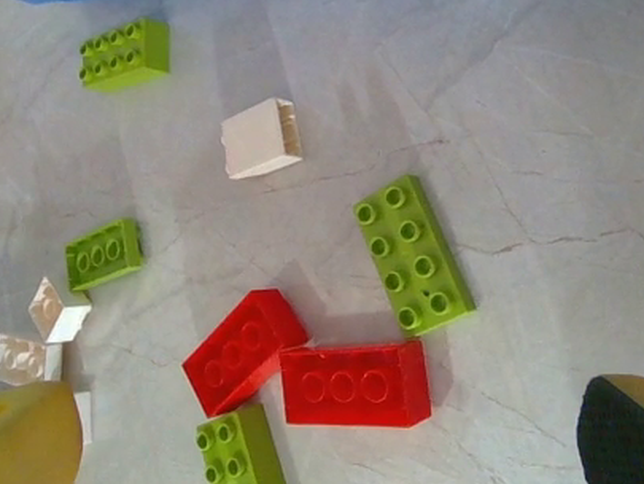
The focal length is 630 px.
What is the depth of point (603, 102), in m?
0.233
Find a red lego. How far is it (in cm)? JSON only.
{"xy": [234, 362], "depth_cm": 30.3}
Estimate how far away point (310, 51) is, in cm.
31.8
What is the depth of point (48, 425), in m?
0.083
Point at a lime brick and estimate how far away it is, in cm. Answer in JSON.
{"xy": [124, 56], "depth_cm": 38.0}
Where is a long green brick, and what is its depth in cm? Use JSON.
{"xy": [425, 285], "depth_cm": 25.9}
